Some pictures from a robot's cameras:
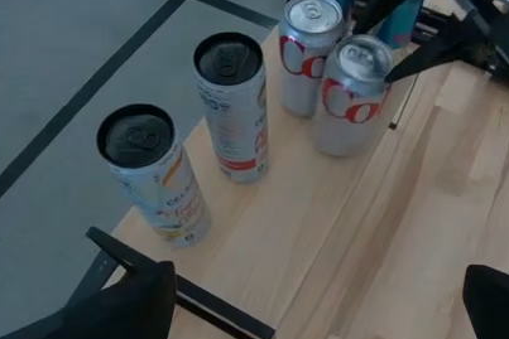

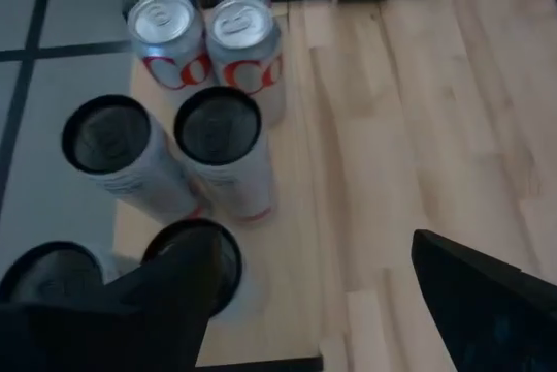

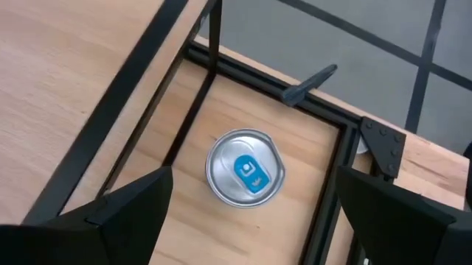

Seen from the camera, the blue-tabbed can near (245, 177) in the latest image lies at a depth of 156 mm.
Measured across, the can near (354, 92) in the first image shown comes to 62 mm.
